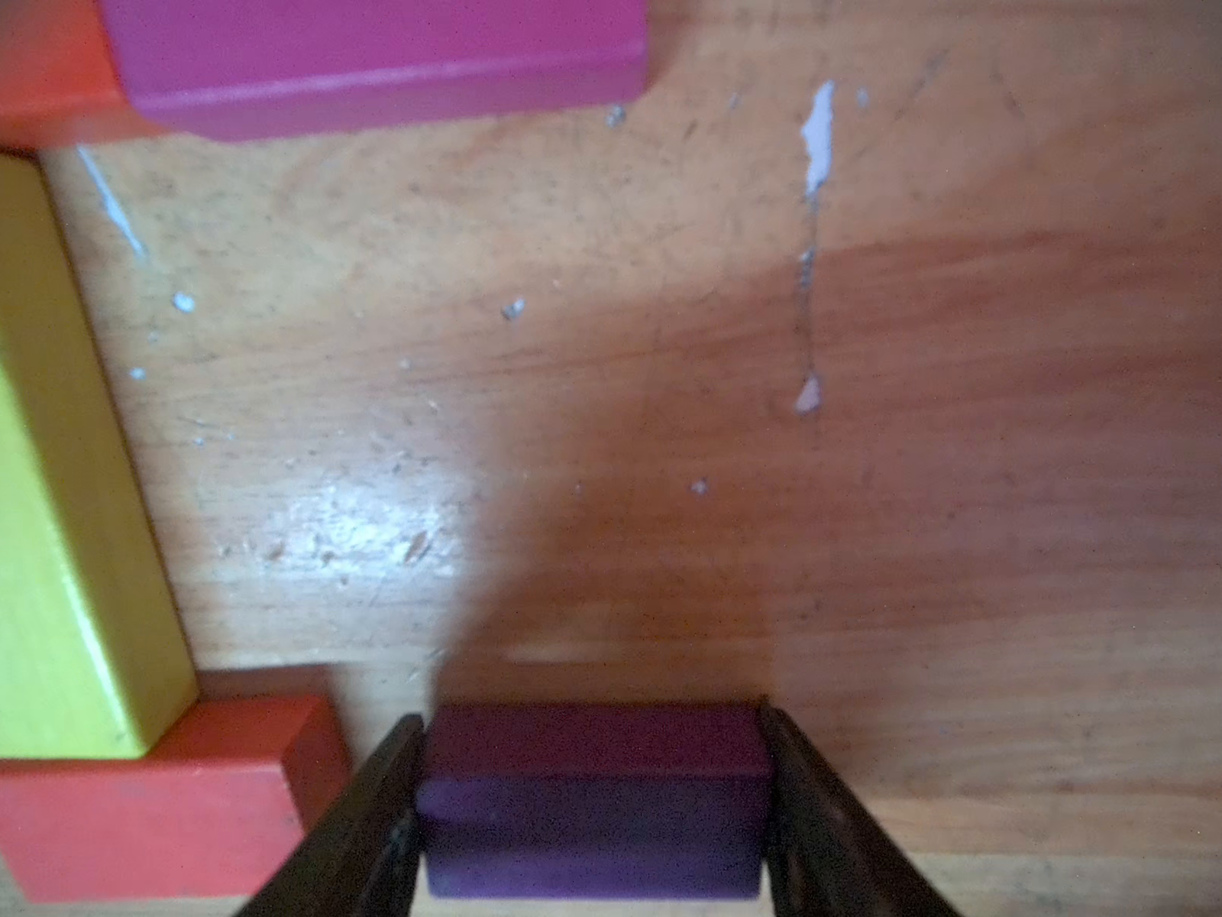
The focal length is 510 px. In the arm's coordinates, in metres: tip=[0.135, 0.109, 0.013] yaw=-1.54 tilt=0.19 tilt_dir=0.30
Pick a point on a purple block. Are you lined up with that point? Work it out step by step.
Purple block: pixel (591, 746)
Where the gripper would land: (598, 741)
Gap right in the image: about -0.001 m
Gap up in the image: about 0.005 m
Image right, in the arm's axes = (cos(yaw), sin(yaw)) = (cos(-1.54), sin(-1.54)) = (0.031, -1.000)
Image up, in the arm's axes = (-sin(yaw), cos(yaw)) = (1.000, 0.031)
Move = gap right * image right + gap up * image up = -0.001 * (0.031, -1.000) + 0.005 * (1.000, 0.031) = (0.005, 0.001) m
Goal = tip + move = (0.135, 0.109) + (0.005, 0.001) = (0.140, 0.110) m
Length of the move = sqrt(0.005^2 + 0.001^2) = 0.005 m
Lined up (within 0.02 m)? 0.005 < 0.02, so yes
